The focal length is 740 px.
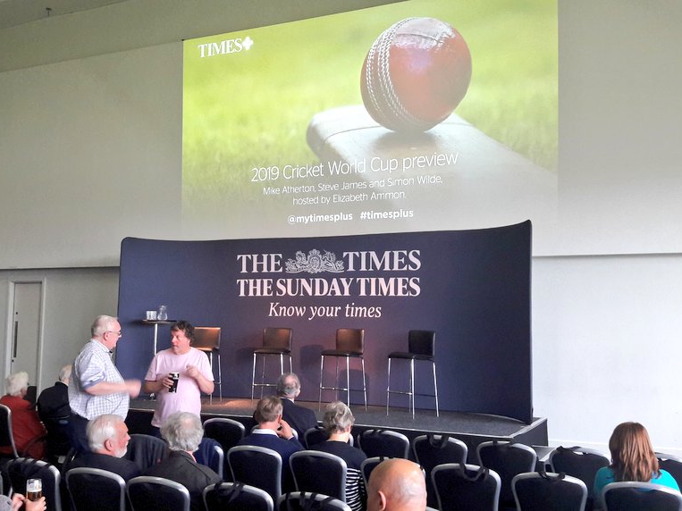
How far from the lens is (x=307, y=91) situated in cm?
880

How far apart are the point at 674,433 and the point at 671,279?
4.95 ft

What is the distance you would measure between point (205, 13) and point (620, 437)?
8172 mm

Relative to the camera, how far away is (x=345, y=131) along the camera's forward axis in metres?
8.57

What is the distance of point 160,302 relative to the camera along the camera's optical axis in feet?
30.6

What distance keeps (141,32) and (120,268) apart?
134 inches

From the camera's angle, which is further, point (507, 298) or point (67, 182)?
point (67, 182)

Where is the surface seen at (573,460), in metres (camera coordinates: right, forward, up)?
(1.31, 4.19, -1.16)

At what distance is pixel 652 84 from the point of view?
7.37 m

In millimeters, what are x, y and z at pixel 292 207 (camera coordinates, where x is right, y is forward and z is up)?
(-579, 8792, 572)

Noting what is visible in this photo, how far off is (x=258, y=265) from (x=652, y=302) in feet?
14.4

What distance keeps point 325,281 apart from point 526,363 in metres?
2.57

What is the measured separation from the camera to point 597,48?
760cm

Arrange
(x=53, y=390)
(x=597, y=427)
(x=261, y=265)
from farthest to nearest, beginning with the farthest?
(x=261, y=265), (x=597, y=427), (x=53, y=390)

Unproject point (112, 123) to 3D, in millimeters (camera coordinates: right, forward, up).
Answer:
(-3165, 10085, 1823)

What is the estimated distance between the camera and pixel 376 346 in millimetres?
8414

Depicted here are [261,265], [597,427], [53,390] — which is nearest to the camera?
[53,390]

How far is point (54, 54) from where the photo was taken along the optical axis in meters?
10.8

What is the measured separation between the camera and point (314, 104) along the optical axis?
8752 mm

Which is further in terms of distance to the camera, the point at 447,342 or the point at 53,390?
the point at 447,342

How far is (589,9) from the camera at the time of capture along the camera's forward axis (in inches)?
302

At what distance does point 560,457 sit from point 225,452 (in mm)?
2229

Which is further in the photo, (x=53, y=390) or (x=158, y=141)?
(x=158, y=141)
